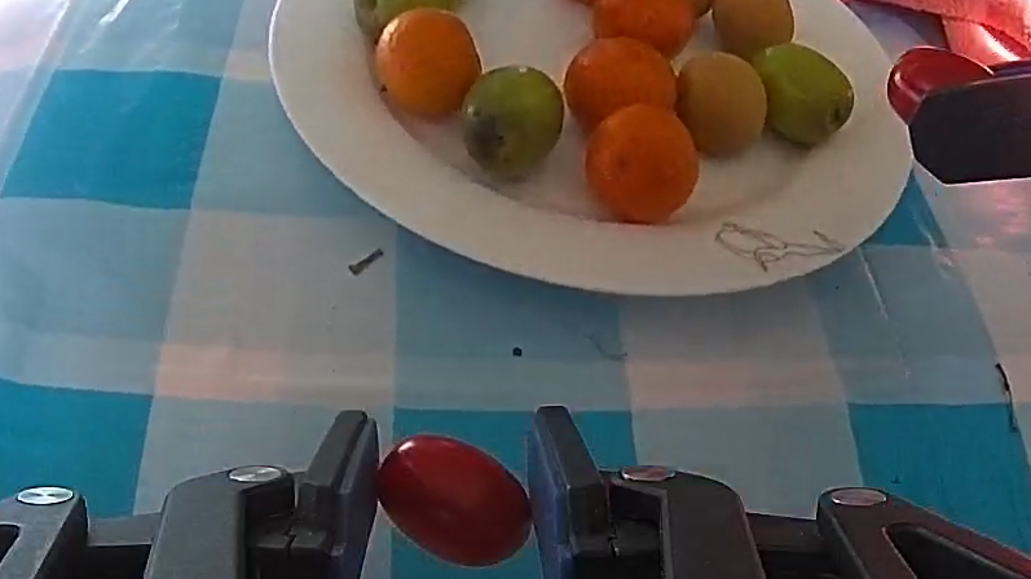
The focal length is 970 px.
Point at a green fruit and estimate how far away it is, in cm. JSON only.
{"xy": [512, 115], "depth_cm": 25.2}
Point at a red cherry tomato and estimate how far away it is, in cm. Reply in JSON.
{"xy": [448, 494], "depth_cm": 13.0}
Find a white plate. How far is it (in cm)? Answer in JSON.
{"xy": [771, 213], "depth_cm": 25.7}
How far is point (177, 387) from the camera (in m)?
0.217
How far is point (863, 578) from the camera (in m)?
0.079
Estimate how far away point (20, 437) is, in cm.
20.2
